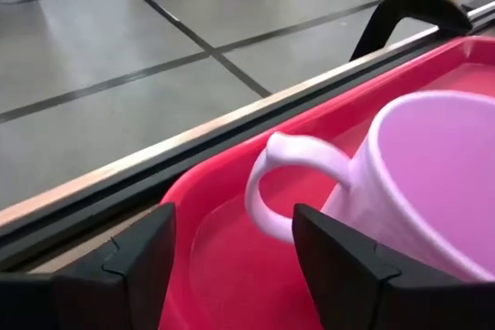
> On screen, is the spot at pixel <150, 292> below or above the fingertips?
below
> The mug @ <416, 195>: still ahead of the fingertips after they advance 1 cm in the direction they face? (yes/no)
yes
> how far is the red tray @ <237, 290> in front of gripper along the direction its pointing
25 mm
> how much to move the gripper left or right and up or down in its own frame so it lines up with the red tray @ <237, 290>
right by 3 mm / down by 55 mm
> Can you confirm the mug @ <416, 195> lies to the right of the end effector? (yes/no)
yes
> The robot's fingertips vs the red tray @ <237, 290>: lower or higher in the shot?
higher
